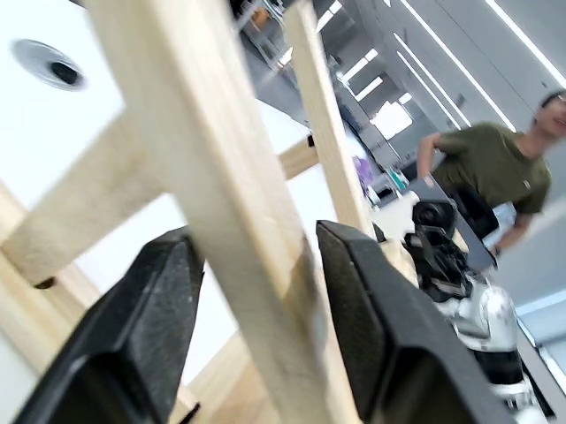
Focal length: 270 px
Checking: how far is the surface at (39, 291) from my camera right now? 0.144 m or so.
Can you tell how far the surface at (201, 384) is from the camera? It's roughly 0.183 m from the lens.
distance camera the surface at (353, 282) Somewhere near 0.062 m.
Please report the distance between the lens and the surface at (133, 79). About 0.062 m from the camera.
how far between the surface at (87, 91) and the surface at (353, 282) They're about 0.321 m apart.
